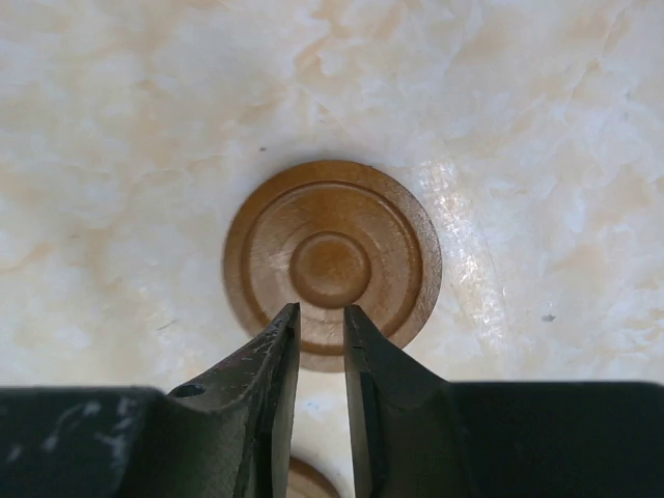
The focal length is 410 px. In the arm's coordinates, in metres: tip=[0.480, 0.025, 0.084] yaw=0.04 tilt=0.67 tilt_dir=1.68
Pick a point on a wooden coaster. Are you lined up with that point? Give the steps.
Wooden coaster: pixel (330, 236)
Spot straight below the gripper: (329, 269)
Offset right in the picture ≈ 0.001 m
Offset up in the picture ≈ 0.017 m
Picture right, in the arm's axes = (cos(yaw), sin(yaw)) = (cos(0.04), sin(0.04)) = (0.999, 0.040)
Picture up, in the arm's axes = (-sin(yaw), cos(yaw)) = (-0.040, 0.999)
Move = offset right × picture right + offset up × picture up = 0.001 × (0.999, 0.040) + 0.017 × (-0.040, 0.999) = (0.000, 0.017) m
New position = tip + move = (0.480, 0.025) + (0.000, 0.017) = (0.480, 0.042) m
Distance to move = √(0.000² + 0.017²) = 0.017 m
Lined up (within 0.02 m)? 0.017 < 0.02, so yes
